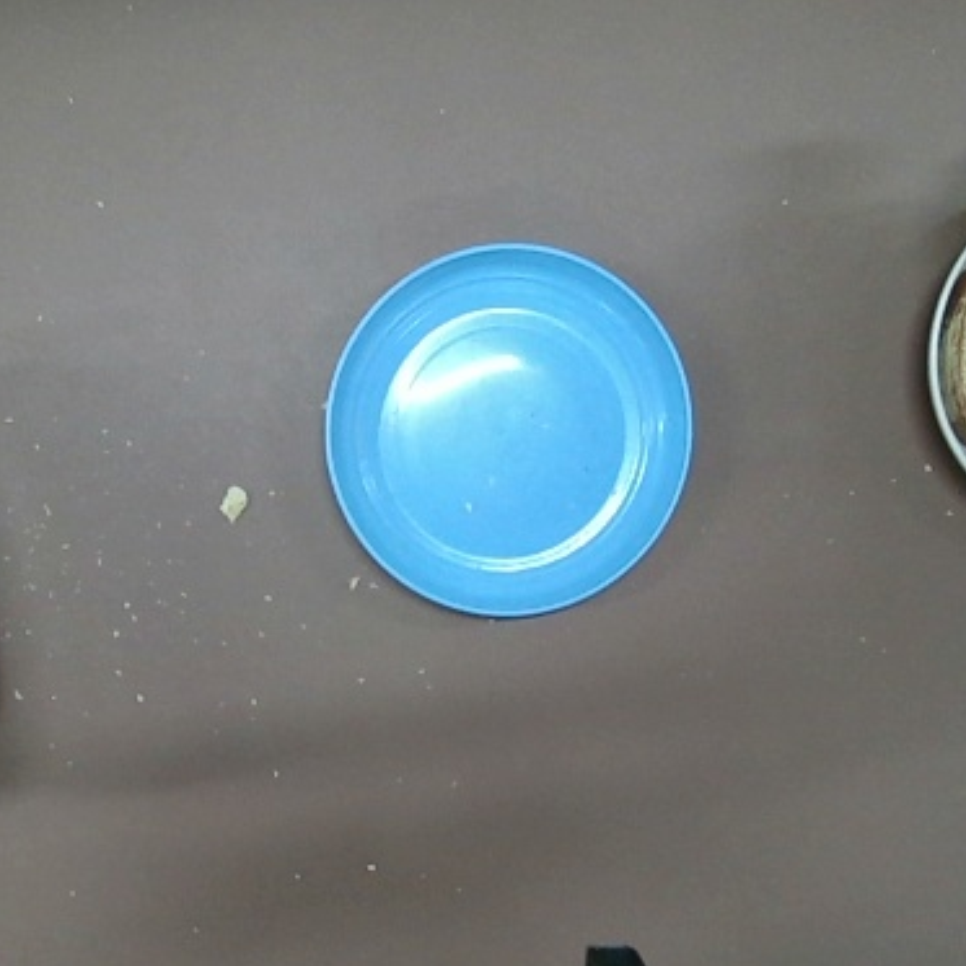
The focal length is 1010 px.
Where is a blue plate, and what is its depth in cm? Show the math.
Location: (511, 402)
Edge pixels: (510, 244), (510, 615)
Size in the image = 615 - 244 = 371 px
Actual size: about 20.0 cm
Distance = focal length * actual size / size in the image = 1010 * 20.0 / 371 = 54.4 cm
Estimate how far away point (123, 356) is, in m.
0.557
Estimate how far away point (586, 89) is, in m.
0.546
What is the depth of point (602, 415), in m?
0.553
